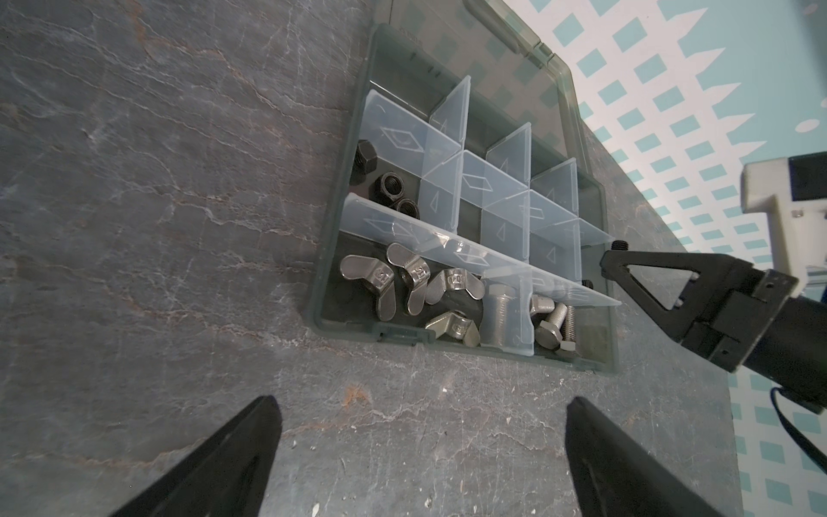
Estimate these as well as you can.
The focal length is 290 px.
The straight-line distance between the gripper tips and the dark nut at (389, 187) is 16.5 centimeters.
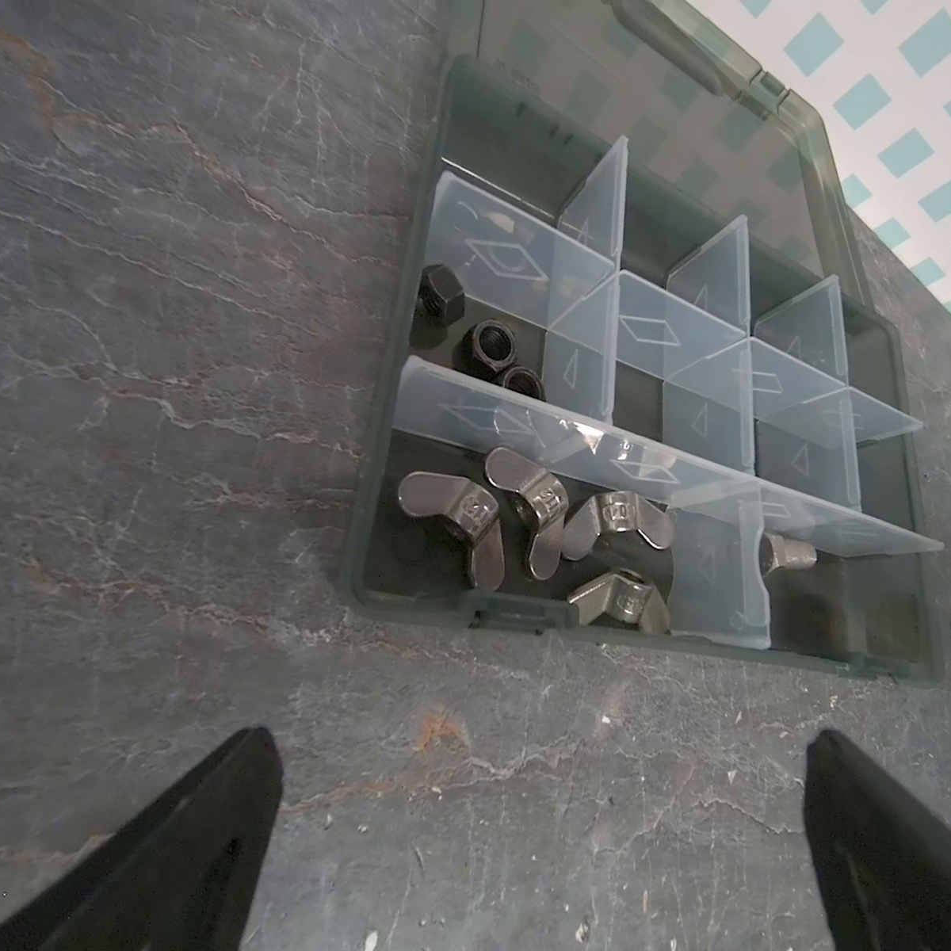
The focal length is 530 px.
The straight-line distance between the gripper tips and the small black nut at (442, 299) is 16.1 centimeters.
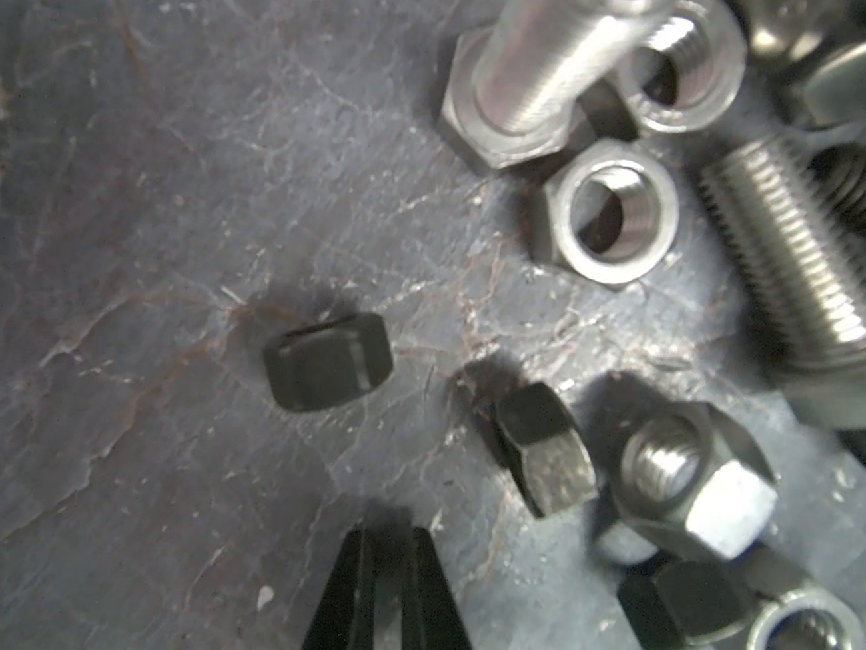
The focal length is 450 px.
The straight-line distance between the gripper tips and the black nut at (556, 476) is 4.2 centimeters.
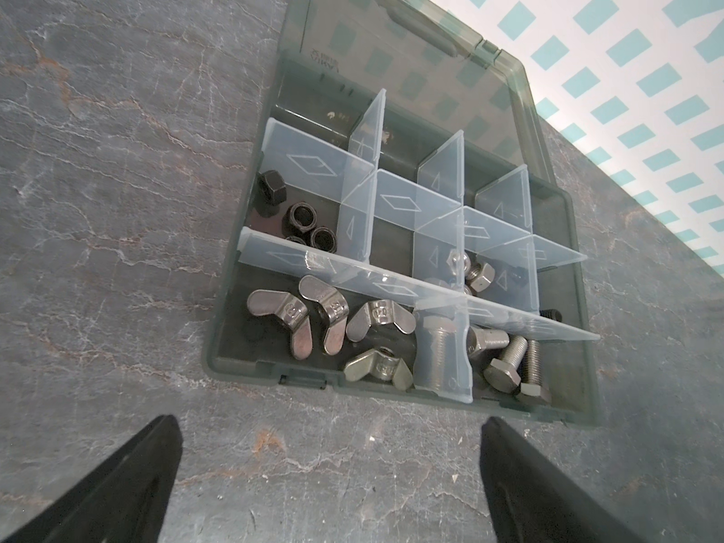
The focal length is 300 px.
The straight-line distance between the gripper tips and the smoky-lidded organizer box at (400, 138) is 23.2 centimeters.
